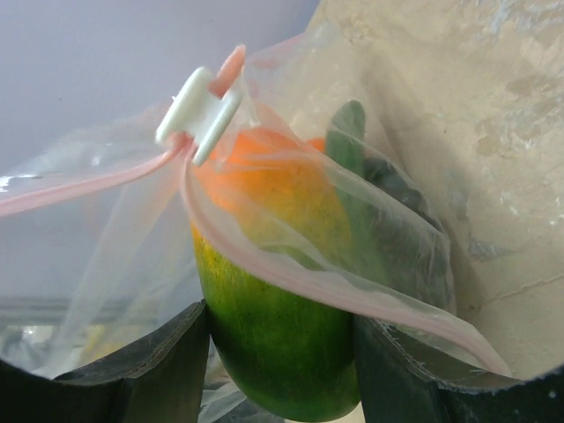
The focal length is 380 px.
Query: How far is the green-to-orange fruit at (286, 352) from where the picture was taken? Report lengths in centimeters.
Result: 12.7 centimeters
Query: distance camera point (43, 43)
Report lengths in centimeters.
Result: 39.0 centimeters
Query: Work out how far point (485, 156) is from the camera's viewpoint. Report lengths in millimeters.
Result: 230 millimeters
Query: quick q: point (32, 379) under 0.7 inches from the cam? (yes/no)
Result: no
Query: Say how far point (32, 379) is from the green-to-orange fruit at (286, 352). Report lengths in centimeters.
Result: 9.5 centimeters
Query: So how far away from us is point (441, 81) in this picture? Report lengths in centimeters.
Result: 26.6 centimeters
